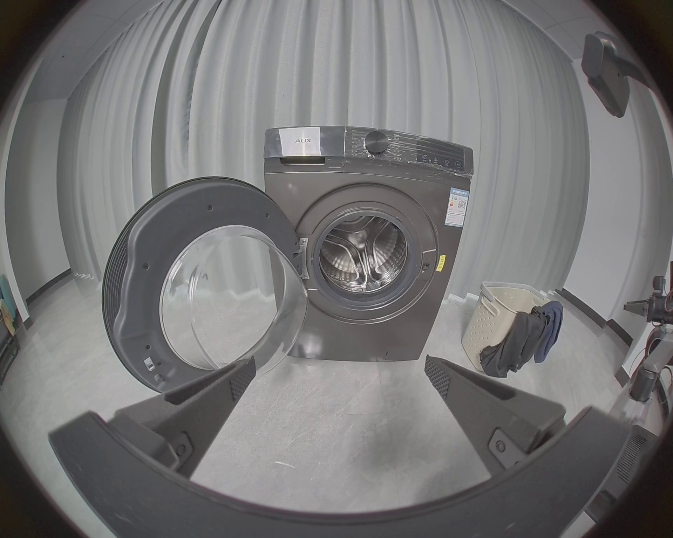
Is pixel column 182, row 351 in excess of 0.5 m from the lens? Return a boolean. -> False
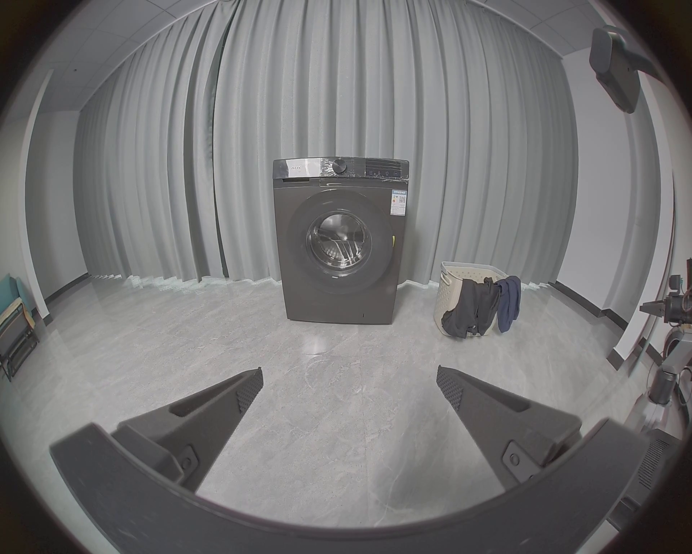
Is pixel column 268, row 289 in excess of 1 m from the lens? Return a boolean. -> True
